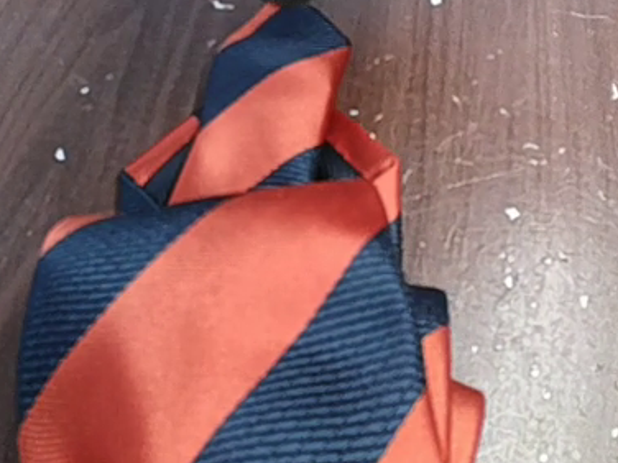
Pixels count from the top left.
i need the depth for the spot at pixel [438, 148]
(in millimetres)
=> It's 142mm away.
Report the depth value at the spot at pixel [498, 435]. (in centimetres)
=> 11.6cm, roughly.
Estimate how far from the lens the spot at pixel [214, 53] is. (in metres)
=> I'd estimate 0.150m.
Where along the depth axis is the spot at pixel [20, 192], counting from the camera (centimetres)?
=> 13.1cm, roughly.
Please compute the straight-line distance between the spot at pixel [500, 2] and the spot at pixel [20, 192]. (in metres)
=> Estimated: 0.158m.
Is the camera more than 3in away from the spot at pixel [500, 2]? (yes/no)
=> yes
